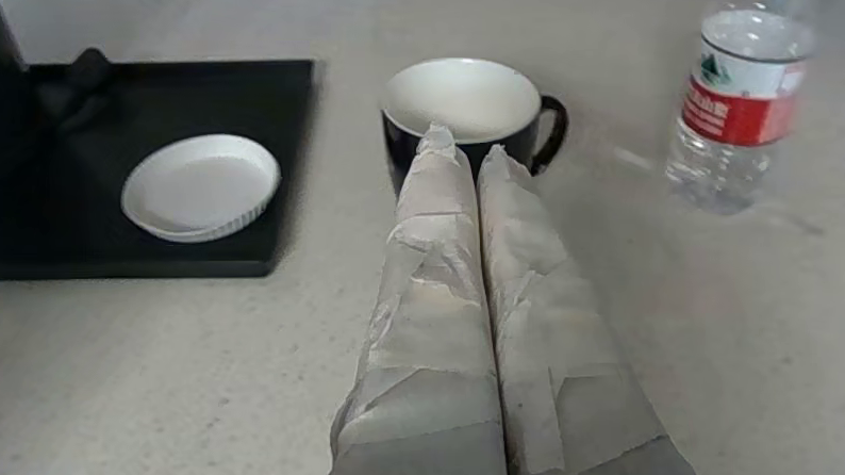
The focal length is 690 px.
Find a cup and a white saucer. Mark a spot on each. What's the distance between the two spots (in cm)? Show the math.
Cup: at (470, 95), depth ≈ 43.8 cm
White saucer: at (201, 185), depth ≈ 47.3 cm
Difference in the image plane ≈ 19.1 cm
Depth difference = 47.3 - 43.8 = 3.5 cm
Straight-line distance = √(difference in the image plane² + depth difference²) = √(19.1² + 3.5²) = 19.4 cm
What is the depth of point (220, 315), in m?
0.396
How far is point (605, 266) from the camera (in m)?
0.419
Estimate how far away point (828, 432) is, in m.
0.337
